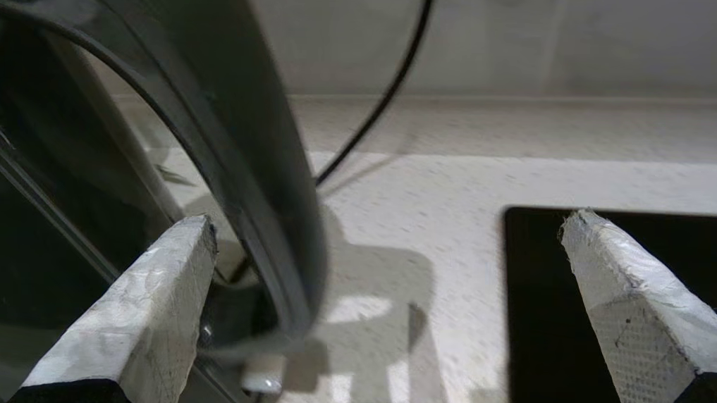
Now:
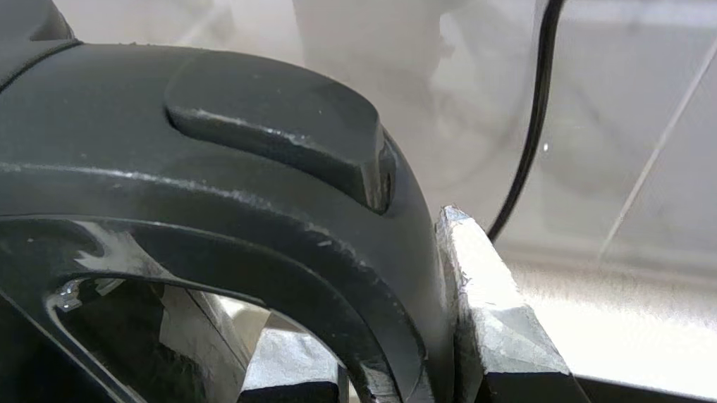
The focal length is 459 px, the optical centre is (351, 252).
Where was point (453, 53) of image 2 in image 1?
out of view
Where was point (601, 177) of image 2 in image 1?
out of view
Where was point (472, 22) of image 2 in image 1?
out of view
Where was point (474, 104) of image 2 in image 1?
out of view
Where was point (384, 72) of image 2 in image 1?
out of view
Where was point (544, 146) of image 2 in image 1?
out of view
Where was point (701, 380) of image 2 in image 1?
[647, 196]
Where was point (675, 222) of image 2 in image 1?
[610, 22]
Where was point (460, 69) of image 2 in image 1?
out of view
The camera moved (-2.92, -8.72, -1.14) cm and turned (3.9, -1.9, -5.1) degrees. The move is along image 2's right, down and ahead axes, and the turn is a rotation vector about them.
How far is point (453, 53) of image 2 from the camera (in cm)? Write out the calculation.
Match in image 1: out of view, so can't triangulate
Depth by eye ~ 24.3 cm
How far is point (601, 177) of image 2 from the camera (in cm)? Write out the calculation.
Match in image 1: out of view, so can't triangulate
Depth by eye ~ 27.8 cm
